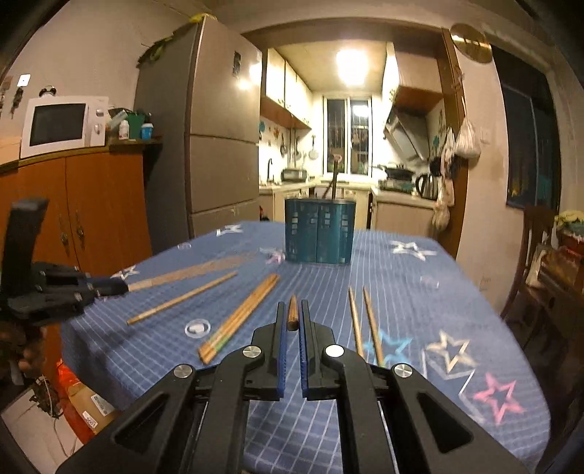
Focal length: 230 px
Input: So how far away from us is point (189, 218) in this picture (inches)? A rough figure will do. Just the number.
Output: 36
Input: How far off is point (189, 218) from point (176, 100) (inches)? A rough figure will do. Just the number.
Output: 23
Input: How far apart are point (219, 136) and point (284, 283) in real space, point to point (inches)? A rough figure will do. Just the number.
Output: 35
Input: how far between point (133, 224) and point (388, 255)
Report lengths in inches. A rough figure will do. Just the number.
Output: 40
